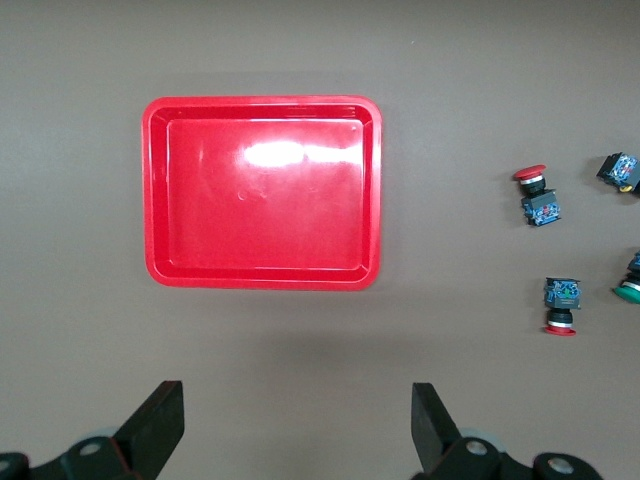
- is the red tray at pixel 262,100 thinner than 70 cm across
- Yes
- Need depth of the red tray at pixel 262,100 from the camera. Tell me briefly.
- 52.0 cm.
